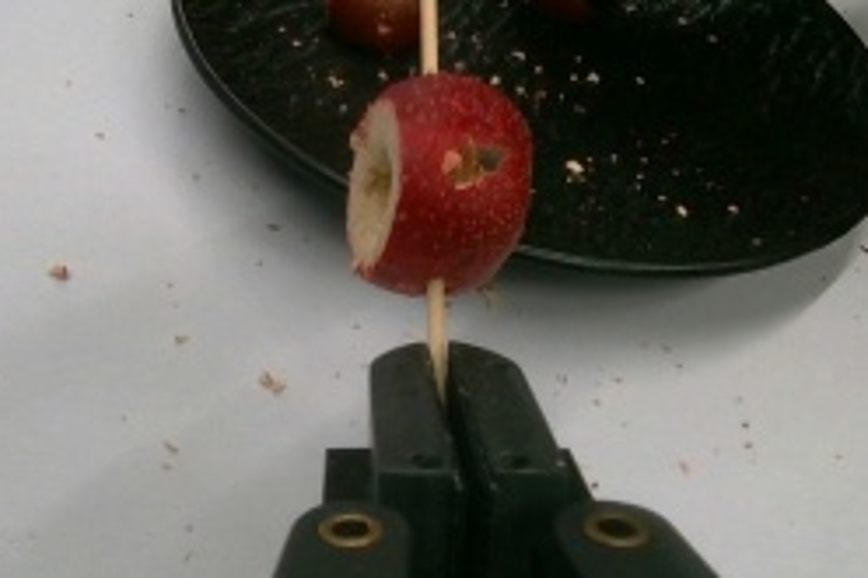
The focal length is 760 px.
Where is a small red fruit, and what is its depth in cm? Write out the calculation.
Location: (439, 141)
Endpoints: (439, 75), (439, 278)
Size in pixels = 278 - 75 = 203 px
Physical size ≈ 2.3 cm
Depth = focal length * physical size / size in pixels = 760 * 2.3 / 203 = 8.6 cm
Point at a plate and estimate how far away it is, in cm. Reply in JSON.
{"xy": [708, 110], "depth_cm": 22.3}
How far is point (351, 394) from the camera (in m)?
0.160
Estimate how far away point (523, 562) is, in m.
0.075
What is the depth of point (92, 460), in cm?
14.4
